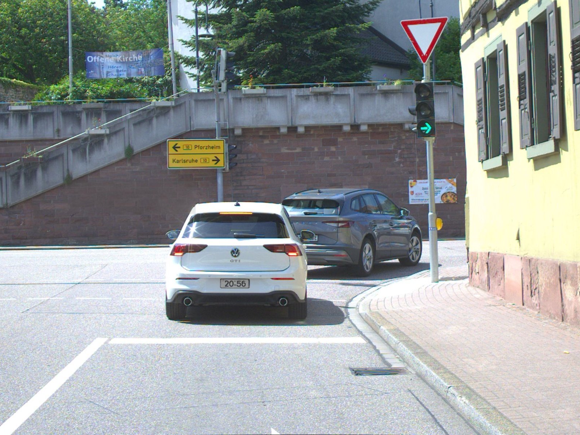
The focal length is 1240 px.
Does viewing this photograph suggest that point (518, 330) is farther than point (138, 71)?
No

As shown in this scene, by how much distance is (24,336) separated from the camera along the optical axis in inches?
523

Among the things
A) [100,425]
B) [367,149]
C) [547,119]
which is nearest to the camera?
[100,425]

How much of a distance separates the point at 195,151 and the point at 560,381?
34446 mm

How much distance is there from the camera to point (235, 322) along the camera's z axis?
14932 millimetres

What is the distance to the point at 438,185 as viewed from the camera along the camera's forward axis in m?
44.0

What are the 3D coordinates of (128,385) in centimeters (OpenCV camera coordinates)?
(-131, 135, 1006)

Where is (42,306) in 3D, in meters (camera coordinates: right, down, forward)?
(-3.38, 1.21, 16.99)

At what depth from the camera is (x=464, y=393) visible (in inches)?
353

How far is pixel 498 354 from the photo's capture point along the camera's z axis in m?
10.8

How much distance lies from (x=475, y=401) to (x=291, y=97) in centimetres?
3507

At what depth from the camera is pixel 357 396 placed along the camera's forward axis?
9549 millimetres

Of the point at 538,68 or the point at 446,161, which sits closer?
the point at 538,68

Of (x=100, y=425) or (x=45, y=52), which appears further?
(x=45, y=52)

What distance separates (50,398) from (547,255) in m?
6.85

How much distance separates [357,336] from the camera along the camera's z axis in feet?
44.3

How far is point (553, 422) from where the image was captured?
25.4 ft

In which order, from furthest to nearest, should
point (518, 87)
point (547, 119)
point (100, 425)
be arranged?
point (518, 87) > point (547, 119) > point (100, 425)

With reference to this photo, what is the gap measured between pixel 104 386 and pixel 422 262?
16.0 m

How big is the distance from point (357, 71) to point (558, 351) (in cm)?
4331

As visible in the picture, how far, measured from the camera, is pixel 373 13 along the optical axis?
50746 mm

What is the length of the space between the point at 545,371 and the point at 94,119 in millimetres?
38027

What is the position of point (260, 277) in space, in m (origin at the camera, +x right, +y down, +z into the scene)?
(-0.35, 0.69, 14.56)
